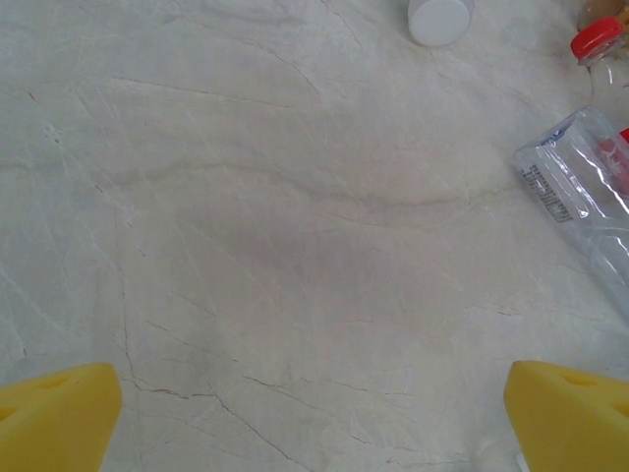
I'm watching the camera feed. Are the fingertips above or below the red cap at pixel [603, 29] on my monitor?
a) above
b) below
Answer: b) below
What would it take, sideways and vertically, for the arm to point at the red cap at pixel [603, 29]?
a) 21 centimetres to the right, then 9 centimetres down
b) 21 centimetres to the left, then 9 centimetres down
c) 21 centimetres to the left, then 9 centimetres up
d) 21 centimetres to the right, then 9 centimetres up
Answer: d) 21 centimetres to the right, then 9 centimetres up
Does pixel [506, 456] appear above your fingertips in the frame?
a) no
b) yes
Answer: a) no
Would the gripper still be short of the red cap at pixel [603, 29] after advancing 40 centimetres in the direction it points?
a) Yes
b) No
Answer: b) No
